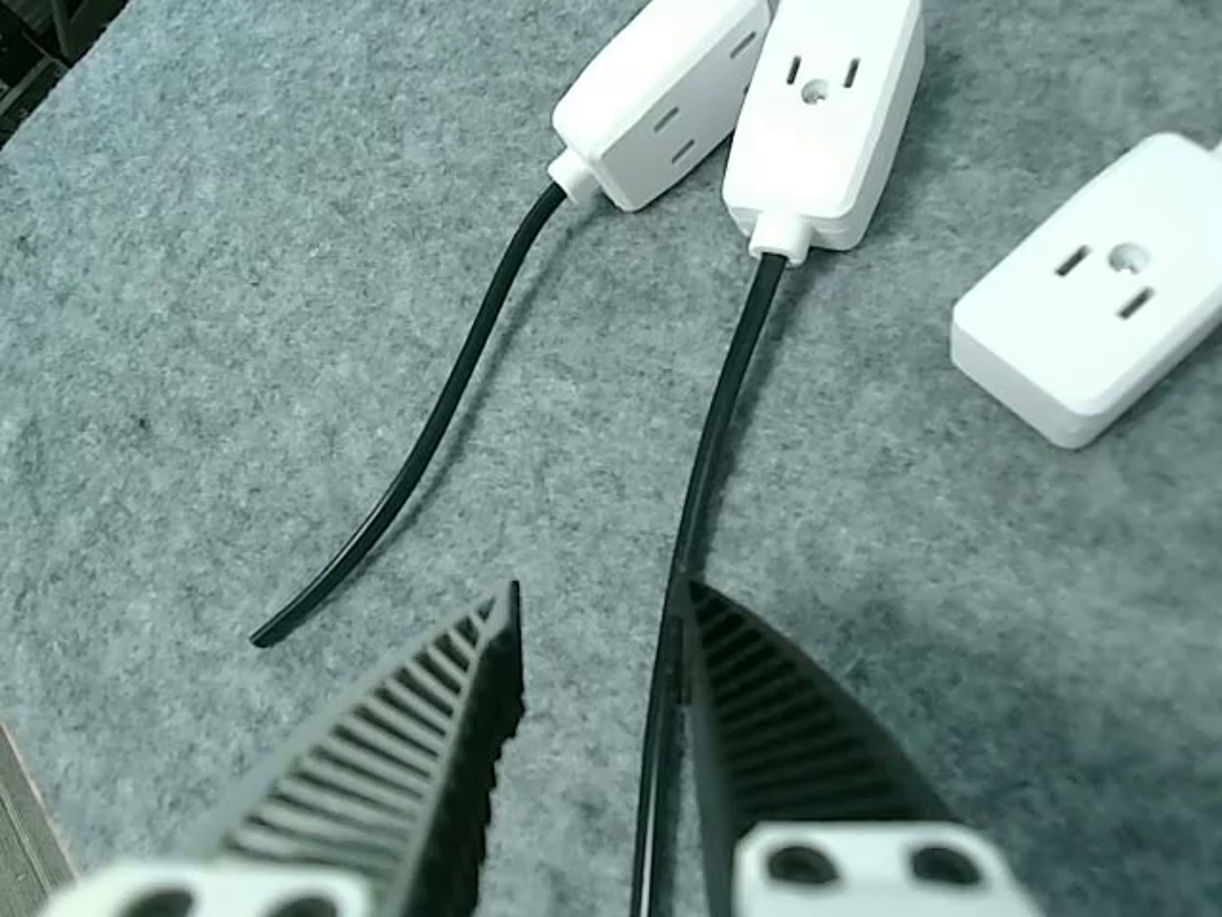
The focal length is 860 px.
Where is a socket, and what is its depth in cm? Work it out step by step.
Pixel: (1104, 297)
Opposite edges: (1049, 218), (1178, 361)
Size in pixels = sqrt((1178 - 1049)^2 + (361 - 218)^2) = 193 px
Physical size: about 3.1 cm
Depth = focal length * physical size / size in pixels = 860 * 3.1 / 193 = 13.8 cm
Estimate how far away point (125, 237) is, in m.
0.278
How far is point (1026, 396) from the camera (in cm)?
14.6
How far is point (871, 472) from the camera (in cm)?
16.4
